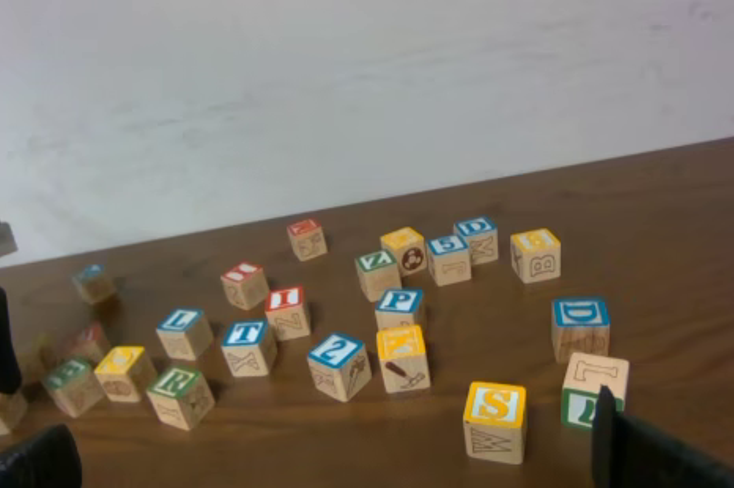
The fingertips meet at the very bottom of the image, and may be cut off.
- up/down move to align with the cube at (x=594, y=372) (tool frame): down: 9.0 cm
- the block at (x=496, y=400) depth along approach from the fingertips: 15.5 cm
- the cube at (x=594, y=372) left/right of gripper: right
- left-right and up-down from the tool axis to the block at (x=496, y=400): right: 9.0 cm, down: 10.3 cm
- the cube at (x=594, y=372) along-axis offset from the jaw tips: 16.2 cm
